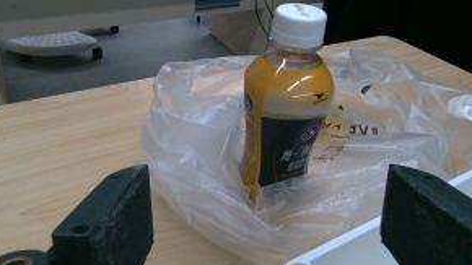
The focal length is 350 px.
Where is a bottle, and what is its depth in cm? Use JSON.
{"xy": [287, 82], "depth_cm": 20.5}
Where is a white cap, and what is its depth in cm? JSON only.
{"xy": [298, 23], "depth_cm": 19.0}
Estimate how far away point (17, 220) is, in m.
0.280
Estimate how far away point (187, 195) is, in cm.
21.0
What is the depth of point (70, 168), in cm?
32.9
